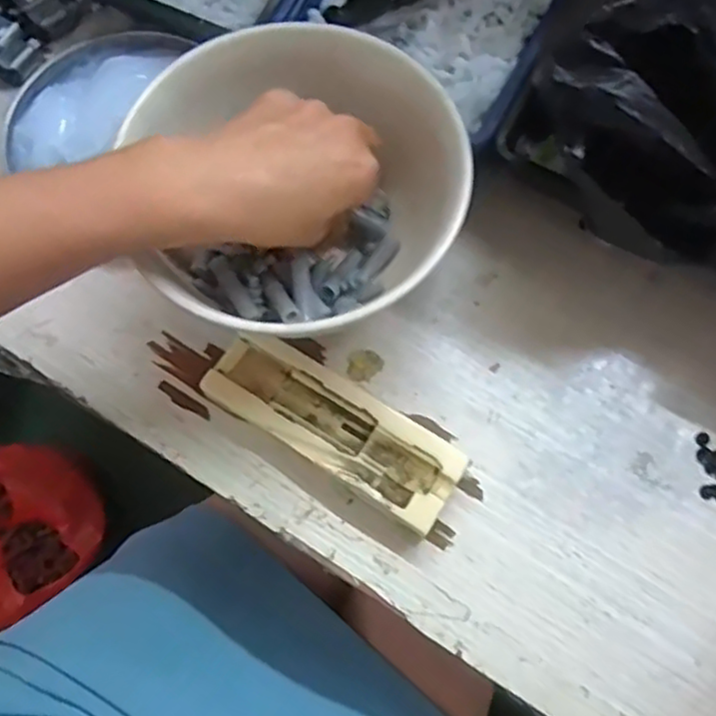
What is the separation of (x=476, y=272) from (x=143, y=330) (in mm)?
193

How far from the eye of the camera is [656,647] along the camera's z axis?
0.333m

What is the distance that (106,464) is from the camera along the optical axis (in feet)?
3.405

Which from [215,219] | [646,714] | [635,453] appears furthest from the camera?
[635,453]

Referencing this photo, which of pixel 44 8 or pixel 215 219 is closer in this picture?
pixel 215 219

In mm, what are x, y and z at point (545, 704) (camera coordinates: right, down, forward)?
(89, 163, 325)

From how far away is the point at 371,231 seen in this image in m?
0.383

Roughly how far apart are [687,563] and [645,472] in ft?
0.157

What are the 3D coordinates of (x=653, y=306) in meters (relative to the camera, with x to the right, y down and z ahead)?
(0.168, -0.030, 0.391)

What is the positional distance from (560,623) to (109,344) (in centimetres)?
28.1

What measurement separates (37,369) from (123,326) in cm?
5.3

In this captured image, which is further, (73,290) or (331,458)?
(73,290)

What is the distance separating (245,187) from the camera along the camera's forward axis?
0.285m

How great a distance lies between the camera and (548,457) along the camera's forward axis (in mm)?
363

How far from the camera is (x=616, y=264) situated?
397 millimetres

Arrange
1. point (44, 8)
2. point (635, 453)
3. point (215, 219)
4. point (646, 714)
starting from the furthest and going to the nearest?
point (44, 8) → point (635, 453) → point (646, 714) → point (215, 219)

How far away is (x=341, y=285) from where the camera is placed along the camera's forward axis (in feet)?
1.179

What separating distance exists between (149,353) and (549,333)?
0.226 m

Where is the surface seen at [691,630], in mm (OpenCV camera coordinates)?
(162, 133, 335)

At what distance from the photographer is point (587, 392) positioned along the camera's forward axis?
376 millimetres

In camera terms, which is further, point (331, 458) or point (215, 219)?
point (331, 458)

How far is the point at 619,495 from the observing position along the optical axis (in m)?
0.356

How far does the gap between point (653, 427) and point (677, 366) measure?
41 mm
